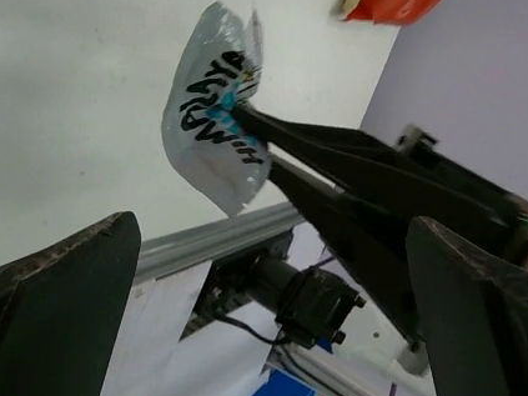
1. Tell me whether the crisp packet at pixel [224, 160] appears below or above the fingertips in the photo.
above
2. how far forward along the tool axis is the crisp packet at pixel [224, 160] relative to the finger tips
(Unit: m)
0.045
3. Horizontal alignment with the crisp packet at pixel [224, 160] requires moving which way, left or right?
left
